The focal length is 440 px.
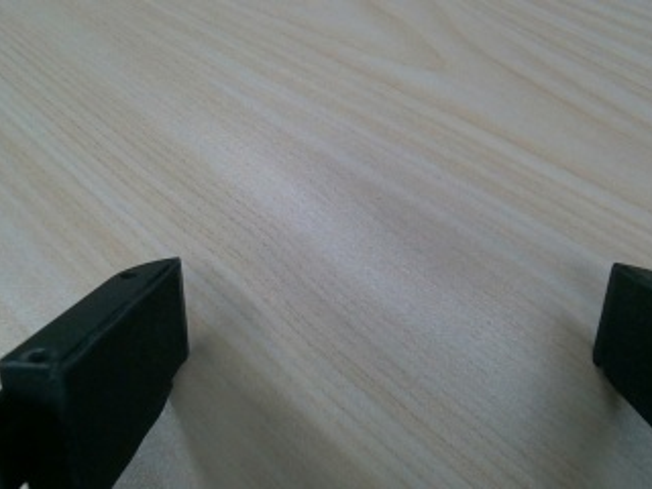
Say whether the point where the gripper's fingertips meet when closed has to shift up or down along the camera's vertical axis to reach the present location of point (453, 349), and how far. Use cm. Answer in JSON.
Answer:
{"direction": "down", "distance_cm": 1.7}

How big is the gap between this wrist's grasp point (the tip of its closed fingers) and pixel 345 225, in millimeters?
15

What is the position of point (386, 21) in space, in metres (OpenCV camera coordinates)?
(0.021, -0.077, 0.151)

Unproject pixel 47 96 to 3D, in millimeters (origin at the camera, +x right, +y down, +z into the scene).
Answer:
(-86, -46, 140)

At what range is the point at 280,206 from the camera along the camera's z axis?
0.12 m

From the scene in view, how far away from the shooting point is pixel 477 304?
103 millimetres

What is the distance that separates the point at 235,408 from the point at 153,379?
25 mm

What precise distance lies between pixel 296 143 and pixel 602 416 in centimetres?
10.0

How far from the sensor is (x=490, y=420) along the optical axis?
91 mm

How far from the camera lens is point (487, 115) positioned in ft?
0.42

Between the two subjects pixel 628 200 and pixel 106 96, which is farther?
pixel 106 96

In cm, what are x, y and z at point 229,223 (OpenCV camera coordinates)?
(-2.5, -0.6, 11.6)

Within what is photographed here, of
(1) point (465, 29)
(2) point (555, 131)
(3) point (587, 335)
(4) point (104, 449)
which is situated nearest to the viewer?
(4) point (104, 449)

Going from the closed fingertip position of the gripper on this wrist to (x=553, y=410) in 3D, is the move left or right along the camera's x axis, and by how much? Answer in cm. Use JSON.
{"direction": "right", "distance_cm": 3.4}

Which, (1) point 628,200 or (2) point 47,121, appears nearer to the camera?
(1) point 628,200

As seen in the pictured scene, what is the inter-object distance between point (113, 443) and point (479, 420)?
69mm

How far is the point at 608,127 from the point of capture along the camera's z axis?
0.413 ft

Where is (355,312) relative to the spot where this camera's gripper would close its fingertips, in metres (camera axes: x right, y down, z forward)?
(-0.007, 0.009, -0.009)

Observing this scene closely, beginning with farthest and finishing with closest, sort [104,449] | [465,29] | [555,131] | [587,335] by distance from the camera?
[465,29] > [555,131] > [587,335] > [104,449]

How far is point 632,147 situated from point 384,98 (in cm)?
7.3

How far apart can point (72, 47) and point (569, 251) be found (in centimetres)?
16.6

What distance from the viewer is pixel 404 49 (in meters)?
0.14

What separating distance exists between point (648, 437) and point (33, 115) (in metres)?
0.18

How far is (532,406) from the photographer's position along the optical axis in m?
0.09

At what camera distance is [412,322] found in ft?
0.33

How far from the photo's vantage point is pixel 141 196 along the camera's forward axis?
0.397 ft

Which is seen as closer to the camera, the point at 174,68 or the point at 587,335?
the point at 587,335
